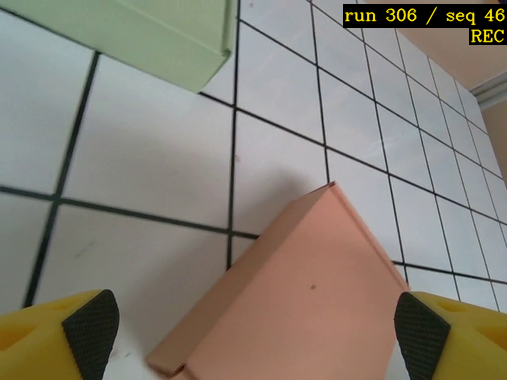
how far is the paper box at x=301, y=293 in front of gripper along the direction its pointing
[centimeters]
5.8

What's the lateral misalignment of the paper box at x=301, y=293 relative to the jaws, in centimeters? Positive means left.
-2.5

